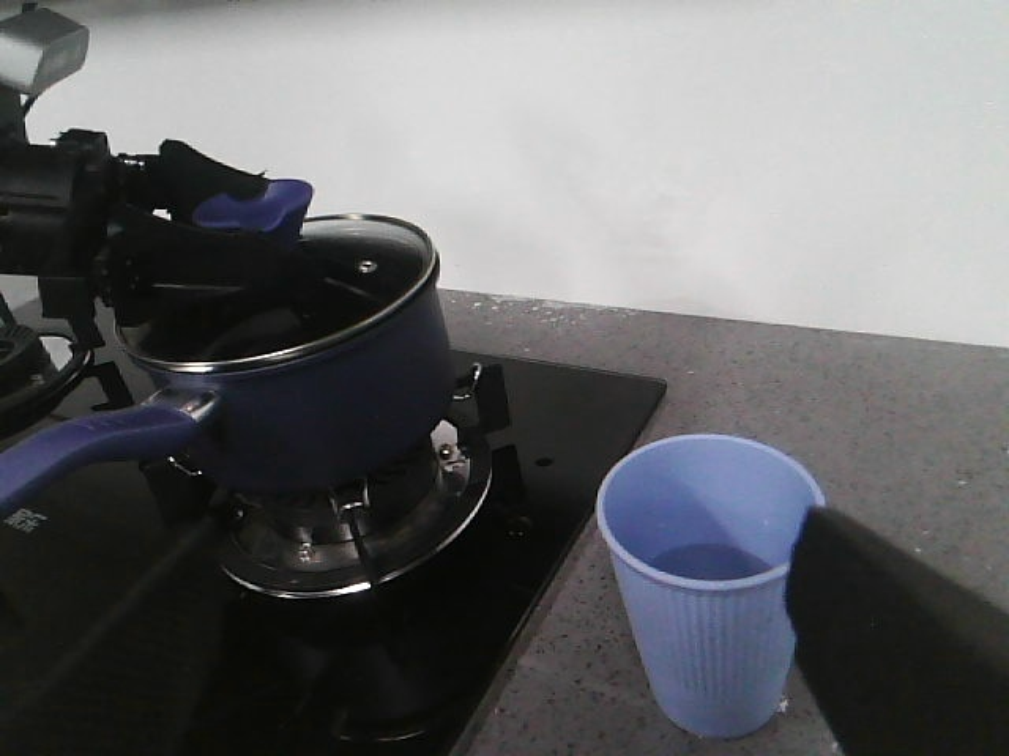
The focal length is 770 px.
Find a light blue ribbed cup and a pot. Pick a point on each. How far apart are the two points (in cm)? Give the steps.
Light blue ribbed cup: at (702, 512), depth ≈ 32.9 cm
Pot: at (300, 389), depth ≈ 35.7 cm
Difference in the image plane ≈ 18.6 cm
Depth difference = 35.7 - 32.9 = 2.8 cm
Straight-line distance = √(difference in the image plane² + depth difference²) = √(18.6² + 2.8²) = 18.8 cm
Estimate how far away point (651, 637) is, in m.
0.295
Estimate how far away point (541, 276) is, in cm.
65.9
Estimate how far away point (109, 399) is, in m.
0.636
